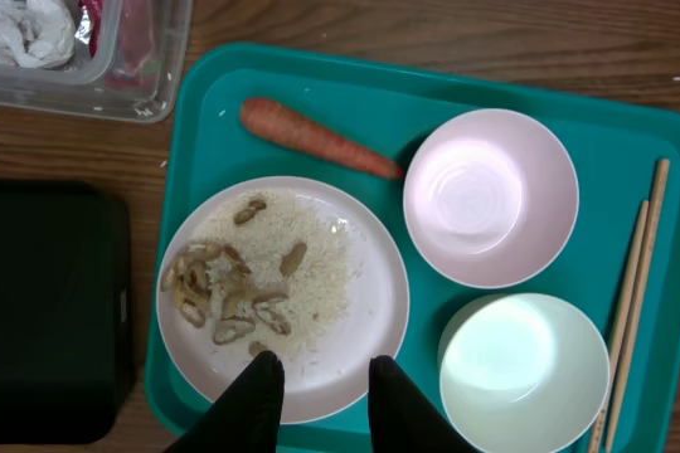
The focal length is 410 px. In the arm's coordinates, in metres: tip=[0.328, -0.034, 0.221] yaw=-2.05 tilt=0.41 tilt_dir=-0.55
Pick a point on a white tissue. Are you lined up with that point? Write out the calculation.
White tissue: at (14, 32)
Spot straight below the gripper: (316, 258)
Offset right in the picture ≈ -0.197 m
Offset up in the picture ≈ 0.150 m
Picture right, in the arm's axes = (cos(yaw), sin(yaw)) = (cos(-2.05), sin(-2.05)) = (-0.461, -0.887)
Picture up, in the arm's axes = (-sin(yaw), cos(yaw)) = (0.887, -0.461)
Move = offset right · picture right + offset up · picture up = -0.197 · (-0.461, -0.887) + 0.150 · (0.887, -0.461) = (0.224, 0.106) m
Goal = tip + move = (0.328, -0.034) + (0.224, 0.106) = (0.552, 0.072) m
Length of the move = √(0.224² + 0.106²) = 0.248 m
Lined up (within 0.02 m)? 0.248 ≥ 0.02, so no
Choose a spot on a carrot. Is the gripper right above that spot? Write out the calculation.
Carrot: at (271, 120)
Spot straight below the gripper: (316, 258)
Offset right in the picture ≈ -0.032 m
Offset up in the picture ≈ 0.099 m
Picture right, in the arm's axes = (cos(yaw), sin(yaw)) = (cos(-2.05), sin(-2.05)) = (-0.461, -0.887)
Picture up, in the arm's axes = (-sin(yaw), cos(yaw)) = (0.887, -0.461)
Move = offset right · picture right + offset up · picture up = -0.032 · (-0.461, -0.887) + 0.099 · (0.887, -0.461) = (0.103, -0.017) m
Goal = tip + move = (0.328, -0.034) + (0.103, -0.017) = (0.431, -0.051) m
Length of the move = √(0.103² + (-0.017)²) = 0.104 m
Lined up (within 0.02 m)? 0.104 ≥ 0.02, so no
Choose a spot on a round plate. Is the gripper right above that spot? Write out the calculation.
Round plate: at (328, 370)
Spot straight below the gripper: (316, 258)
Offset right in the picture ≈ 0.010 m
Offset up in the picture ≈ -0.089 m
Picture right, in the arm's axes = (cos(yaw), sin(yaw)) = (cos(-2.05), sin(-2.05)) = (-0.461, -0.887)
Picture up, in the arm's axes = (-sin(yaw), cos(yaw)) = (0.887, -0.461)
Move = offset right · picture right + offset up · picture up = 0.010 · (-0.461, -0.887) + (-0.089) · (0.887, -0.461) = (-0.084, 0.032) m
Goal = tip + move = (0.328, -0.034) + (-0.084, 0.032) = (0.244, -0.002) m
Length of the move = √((-0.084)² + 0.032²) = 0.090 m
Lined up (within 0.02 m)? 0.090 ≥ 0.02, so no
